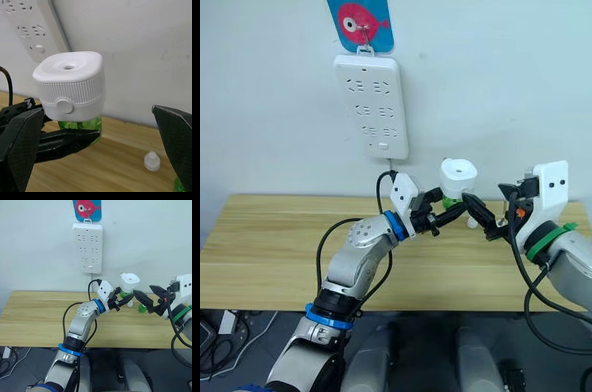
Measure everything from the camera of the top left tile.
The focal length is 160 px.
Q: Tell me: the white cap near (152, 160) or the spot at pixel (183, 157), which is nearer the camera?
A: spot at pixel (183, 157)
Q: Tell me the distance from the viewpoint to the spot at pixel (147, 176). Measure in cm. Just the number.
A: 27
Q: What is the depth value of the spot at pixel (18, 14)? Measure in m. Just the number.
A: 0.25
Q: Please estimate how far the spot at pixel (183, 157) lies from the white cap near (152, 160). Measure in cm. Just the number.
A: 23
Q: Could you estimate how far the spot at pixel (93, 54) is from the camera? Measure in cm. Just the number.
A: 13
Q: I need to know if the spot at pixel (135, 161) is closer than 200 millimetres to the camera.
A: No.
